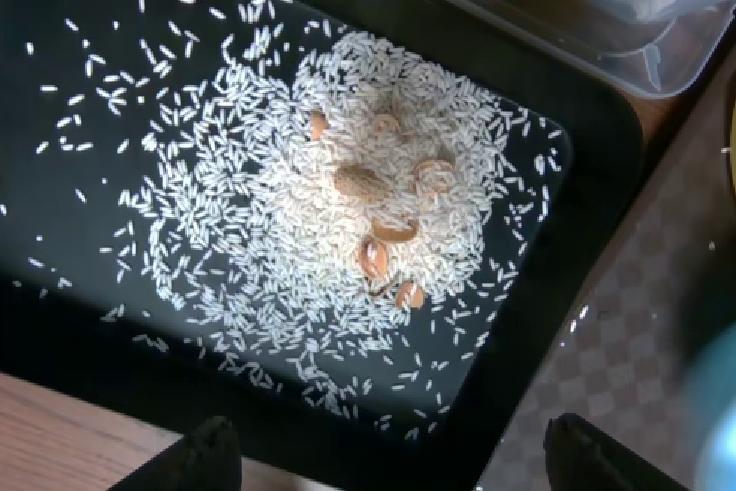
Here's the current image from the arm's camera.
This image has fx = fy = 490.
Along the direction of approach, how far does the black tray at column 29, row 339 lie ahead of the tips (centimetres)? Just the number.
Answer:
9.8
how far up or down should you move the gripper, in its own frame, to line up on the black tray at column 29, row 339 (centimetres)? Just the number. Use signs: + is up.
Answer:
-4.3
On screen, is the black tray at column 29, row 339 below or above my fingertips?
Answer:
above
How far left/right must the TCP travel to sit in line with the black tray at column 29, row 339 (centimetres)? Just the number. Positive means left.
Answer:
+15.1
